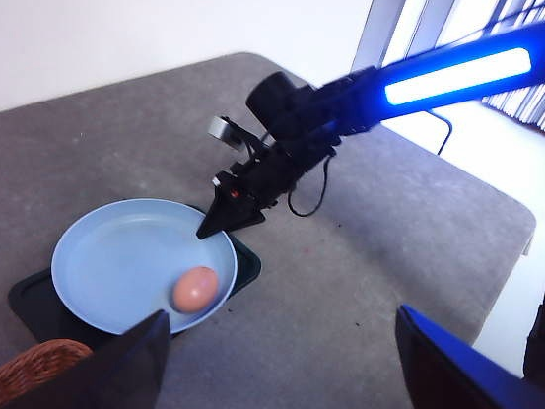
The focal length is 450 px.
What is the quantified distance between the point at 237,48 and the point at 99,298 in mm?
820

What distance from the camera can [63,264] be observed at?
20.95 inches

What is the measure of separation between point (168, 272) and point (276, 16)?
88.2 centimetres

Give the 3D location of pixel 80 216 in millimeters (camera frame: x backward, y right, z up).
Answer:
(-633, -265, -17)

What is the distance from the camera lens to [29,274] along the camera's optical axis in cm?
54.6

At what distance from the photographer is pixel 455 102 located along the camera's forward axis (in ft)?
1.287

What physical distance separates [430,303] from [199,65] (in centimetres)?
75.1

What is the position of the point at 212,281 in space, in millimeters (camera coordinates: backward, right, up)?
(-542, -72, -93)

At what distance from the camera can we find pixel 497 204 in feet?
2.898

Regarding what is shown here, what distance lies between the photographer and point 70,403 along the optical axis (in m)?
0.078

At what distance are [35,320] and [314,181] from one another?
0.489 meters

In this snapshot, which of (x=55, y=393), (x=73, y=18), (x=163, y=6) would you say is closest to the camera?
(x=55, y=393)

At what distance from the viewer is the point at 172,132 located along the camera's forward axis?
0.835 m

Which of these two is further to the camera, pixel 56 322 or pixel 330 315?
pixel 330 315

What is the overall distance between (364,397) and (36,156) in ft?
1.923

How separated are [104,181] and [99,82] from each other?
301 millimetres

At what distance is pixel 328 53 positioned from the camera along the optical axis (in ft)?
5.014

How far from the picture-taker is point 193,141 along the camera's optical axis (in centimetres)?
82.6

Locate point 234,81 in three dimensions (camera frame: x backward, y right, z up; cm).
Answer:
(-104.7, -8.9, 28.5)

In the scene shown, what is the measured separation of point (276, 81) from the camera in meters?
0.502

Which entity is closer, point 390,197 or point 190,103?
point 390,197

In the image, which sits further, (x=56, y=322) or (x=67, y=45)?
(x=67, y=45)

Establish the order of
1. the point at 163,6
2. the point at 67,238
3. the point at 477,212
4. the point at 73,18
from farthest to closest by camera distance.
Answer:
the point at 163,6 → the point at 477,212 → the point at 73,18 → the point at 67,238
